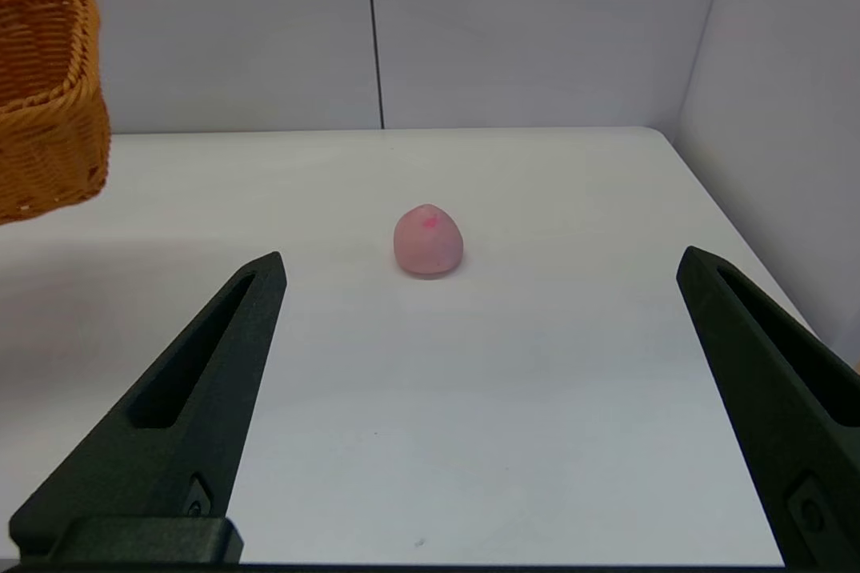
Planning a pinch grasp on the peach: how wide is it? approximately 56 mm
